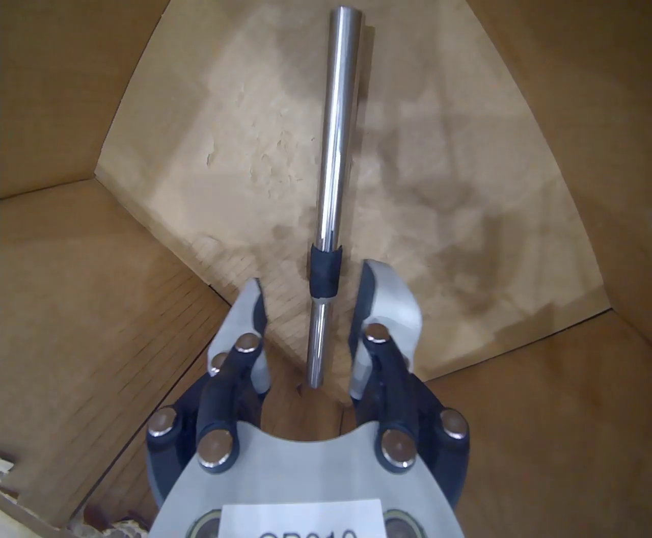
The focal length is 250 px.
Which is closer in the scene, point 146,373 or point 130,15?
point 130,15

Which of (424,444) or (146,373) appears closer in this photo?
(424,444)

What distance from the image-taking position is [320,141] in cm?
12.9

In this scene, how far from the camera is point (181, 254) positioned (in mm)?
186

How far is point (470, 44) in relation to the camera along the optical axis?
0.098 meters

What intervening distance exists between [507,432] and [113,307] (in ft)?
0.812

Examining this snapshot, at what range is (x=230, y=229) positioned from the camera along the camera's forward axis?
0.552ft

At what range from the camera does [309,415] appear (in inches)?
7.91

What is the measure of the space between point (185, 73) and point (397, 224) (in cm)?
14.5

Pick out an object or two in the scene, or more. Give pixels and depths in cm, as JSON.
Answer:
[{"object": "metal rod", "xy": [336, 152], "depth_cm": 10.7}]

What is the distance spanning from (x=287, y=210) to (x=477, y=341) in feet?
0.527

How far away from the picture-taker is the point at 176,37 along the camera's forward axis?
0.116 meters

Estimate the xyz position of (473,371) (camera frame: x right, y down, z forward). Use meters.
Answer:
(0.116, 0.080, 0.183)

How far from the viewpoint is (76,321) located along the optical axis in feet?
0.404

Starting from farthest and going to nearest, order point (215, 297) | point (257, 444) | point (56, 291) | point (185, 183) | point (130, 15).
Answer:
point (215, 297), point (185, 183), point (56, 291), point (130, 15), point (257, 444)

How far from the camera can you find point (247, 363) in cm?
7.9

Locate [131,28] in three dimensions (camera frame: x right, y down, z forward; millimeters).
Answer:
(-88, -111, 102)

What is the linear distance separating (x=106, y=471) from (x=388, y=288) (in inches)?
5.93
